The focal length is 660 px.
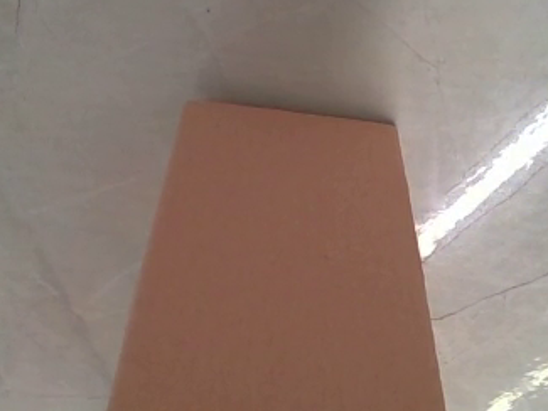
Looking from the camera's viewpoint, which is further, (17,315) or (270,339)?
(17,315)

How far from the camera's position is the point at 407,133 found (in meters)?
0.13

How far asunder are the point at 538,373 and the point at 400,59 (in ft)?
0.31

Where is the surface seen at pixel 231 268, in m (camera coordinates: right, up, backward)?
(-0.006, -0.009, -0.094)

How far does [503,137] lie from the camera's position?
4.91 inches

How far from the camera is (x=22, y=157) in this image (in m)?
0.15

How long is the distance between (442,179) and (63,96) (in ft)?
0.26

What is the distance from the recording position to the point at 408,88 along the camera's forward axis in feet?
0.40

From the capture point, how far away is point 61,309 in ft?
0.59

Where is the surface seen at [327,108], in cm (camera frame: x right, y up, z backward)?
(1.0, 1.8, -12.6)

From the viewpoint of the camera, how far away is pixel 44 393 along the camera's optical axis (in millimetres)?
210

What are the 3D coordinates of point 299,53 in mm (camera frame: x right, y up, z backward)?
(4, 27, -120)

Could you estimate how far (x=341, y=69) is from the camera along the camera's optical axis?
121 millimetres

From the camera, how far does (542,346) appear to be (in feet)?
0.53

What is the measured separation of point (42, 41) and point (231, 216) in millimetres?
55

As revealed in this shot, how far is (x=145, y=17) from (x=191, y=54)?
1.0 cm

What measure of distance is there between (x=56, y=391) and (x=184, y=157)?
13.0 centimetres

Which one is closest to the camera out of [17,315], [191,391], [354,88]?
[191,391]

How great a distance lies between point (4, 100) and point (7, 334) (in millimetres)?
85

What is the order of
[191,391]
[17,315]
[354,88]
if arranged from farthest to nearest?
[17,315], [354,88], [191,391]

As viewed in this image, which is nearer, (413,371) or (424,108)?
(413,371)

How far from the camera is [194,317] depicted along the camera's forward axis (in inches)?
3.41

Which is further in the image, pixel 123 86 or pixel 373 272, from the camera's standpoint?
pixel 123 86
